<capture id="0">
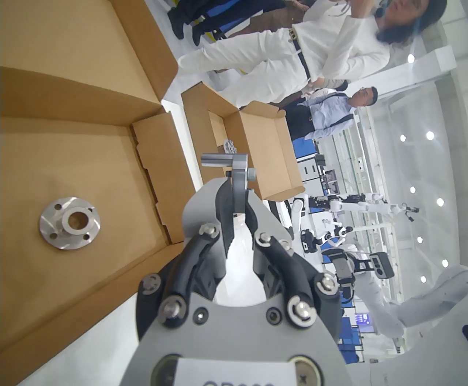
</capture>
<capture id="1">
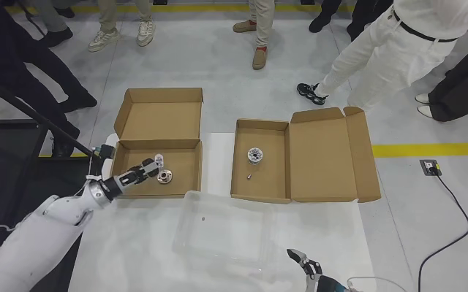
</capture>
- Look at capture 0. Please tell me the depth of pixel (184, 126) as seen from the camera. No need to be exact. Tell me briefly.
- That's 42 centimetres.
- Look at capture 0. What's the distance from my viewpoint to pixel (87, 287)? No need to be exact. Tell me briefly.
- I'd estimate 19 centimetres.
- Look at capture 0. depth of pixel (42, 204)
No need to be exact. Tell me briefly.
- About 17 centimetres from the camera.
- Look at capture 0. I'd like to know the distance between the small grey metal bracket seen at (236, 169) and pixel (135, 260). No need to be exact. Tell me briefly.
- It's about 21 centimetres.
